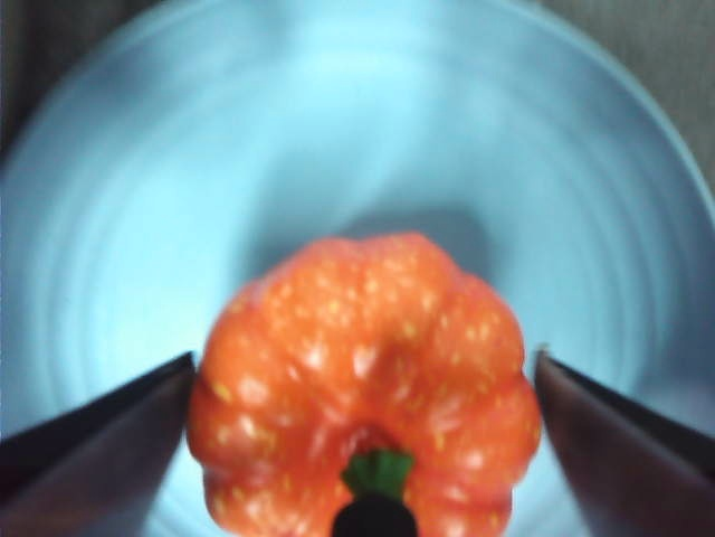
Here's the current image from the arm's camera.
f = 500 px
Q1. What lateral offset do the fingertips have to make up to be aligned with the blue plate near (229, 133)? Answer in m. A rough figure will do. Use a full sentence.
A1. With respect to the gripper tips, the lateral displacement of the blue plate is 0.04 metres left.

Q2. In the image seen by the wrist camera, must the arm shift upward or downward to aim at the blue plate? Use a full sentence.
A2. In image space, the end effector points at the blue plate after moving up.

